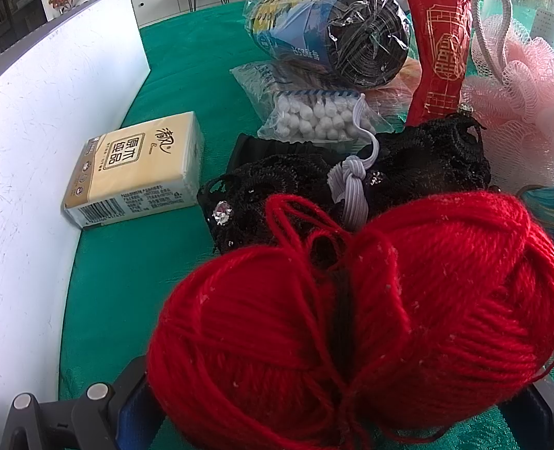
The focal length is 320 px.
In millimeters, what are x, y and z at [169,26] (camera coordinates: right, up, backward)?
(-173, 292, -394)

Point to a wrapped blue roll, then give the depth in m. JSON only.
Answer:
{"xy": [333, 25], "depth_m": 0.133}

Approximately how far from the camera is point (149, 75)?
28.2cm

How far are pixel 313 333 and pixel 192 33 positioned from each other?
1.336 ft

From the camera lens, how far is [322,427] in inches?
2.28

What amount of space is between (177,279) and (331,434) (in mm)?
96

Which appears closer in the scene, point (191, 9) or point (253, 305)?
point (253, 305)

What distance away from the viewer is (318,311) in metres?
0.07

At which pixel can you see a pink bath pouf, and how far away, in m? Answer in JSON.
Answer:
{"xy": [551, 107], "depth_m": 0.088}

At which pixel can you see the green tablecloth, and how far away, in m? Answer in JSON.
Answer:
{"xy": [131, 305], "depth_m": 0.130}

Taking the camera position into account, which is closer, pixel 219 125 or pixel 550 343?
pixel 550 343

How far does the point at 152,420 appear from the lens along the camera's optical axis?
0.08 m

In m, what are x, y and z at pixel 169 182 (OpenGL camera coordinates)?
(-0.051, 0.020, -0.145)

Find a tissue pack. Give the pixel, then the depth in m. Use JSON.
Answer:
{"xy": [136, 164], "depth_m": 0.150}

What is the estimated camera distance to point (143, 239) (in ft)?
0.50

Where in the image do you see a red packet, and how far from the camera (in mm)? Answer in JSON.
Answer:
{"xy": [438, 35], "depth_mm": 115}

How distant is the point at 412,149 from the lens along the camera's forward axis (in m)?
0.11

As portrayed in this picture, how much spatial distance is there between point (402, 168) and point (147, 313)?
11.9cm

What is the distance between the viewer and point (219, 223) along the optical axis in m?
0.11

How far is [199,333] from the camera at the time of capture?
0.211 feet

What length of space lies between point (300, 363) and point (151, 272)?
101mm

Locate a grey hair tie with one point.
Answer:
(351, 182)

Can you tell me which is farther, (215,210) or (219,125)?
(219,125)
